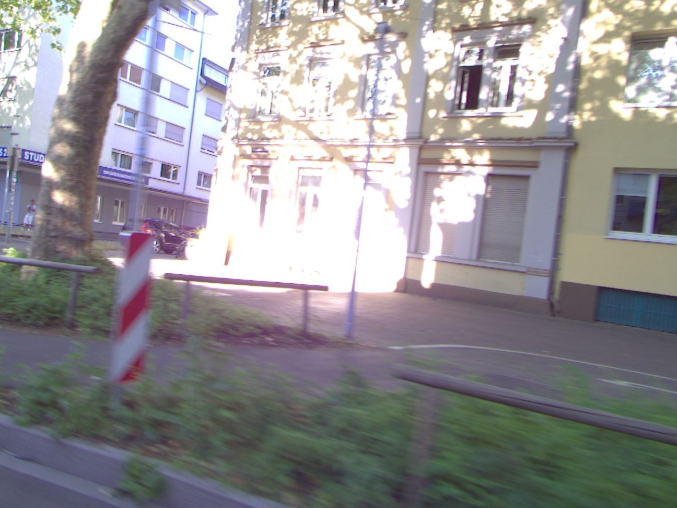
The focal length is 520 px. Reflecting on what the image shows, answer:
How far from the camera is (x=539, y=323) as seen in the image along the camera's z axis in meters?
13.2

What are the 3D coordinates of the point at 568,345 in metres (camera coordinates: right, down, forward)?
(4.36, 1.67, 10.42)

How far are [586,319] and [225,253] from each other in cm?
1219

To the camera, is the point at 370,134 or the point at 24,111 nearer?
the point at 370,134

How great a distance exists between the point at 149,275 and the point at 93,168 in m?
6.03

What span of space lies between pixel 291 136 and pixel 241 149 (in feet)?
7.49

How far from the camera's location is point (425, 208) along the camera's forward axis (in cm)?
1688

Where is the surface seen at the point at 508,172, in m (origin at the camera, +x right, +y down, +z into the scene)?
(4.90, -2.28, 15.62)

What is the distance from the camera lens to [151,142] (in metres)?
34.4

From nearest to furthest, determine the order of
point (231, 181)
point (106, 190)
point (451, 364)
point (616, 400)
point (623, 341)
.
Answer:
1. point (616, 400)
2. point (451, 364)
3. point (623, 341)
4. point (231, 181)
5. point (106, 190)

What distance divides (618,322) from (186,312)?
12.3m

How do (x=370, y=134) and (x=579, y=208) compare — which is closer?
(x=370, y=134)

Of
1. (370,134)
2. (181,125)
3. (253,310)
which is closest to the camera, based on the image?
(370,134)

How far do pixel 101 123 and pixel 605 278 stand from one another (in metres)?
12.8

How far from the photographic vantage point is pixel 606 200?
14.4 metres

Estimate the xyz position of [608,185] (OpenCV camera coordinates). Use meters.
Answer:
(7.03, -1.75, 14.41)

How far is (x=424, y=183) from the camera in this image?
16.9 m

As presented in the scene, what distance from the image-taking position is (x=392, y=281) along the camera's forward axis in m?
16.8

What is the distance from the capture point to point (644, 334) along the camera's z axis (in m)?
13.4

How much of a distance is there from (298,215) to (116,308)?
1286 cm

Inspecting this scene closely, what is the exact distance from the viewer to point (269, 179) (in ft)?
63.2

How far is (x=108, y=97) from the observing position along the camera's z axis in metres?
8.43

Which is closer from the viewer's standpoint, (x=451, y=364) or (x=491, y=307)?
(x=451, y=364)
